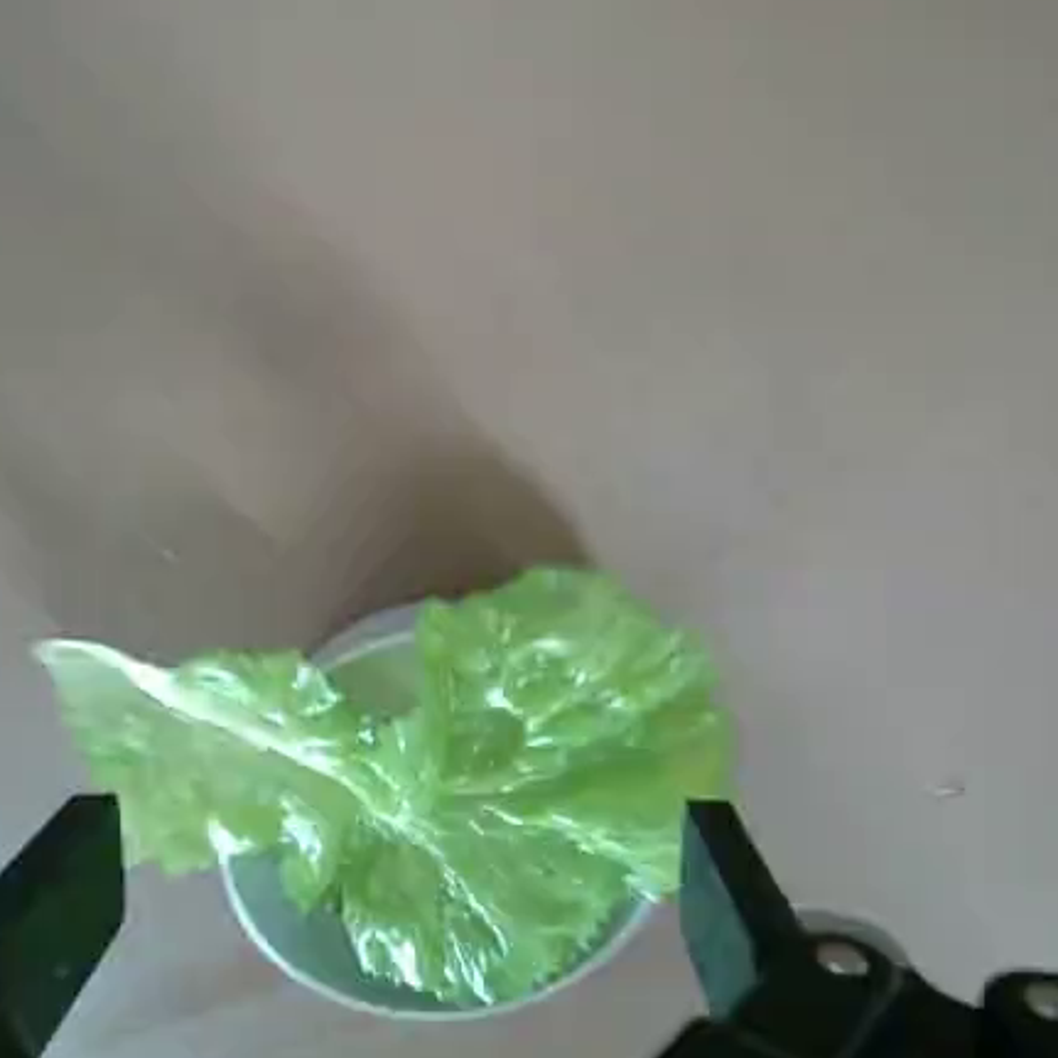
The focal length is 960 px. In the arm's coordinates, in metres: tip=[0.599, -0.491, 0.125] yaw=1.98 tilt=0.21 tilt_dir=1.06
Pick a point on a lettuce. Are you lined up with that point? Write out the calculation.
Lettuce: at (430, 762)
Spot straight below the gripper: (381, 554)
Error right in the picture ≈ 0.007 m
Error up in the picture ≈ -0.024 m
Picture right, in the arm's axes = (cos(yaw), sin(yaw)) = (cos(1.98), sin(1.98)) = (-0.398, 0.917)
Picture up, in the arm's axes = (-sin(yaw), cos(yaw)) = (-0.917, -0.398)
Move = error right × picture right + error up × picture up = 0.007 × (-0.398, 0.917) + (-0.024) × (-0.917, -0.398) = (0.019, 0.016) m
Target = tip + move = (0.599, -0.491) + (0.019, 0.016) = (0.618, -0.475) m
Distance to move = √(0.019² + 0.016²) = 0.025 m
Lined up (within 0.02 m)? 0.025 ≥ 0.02, so no
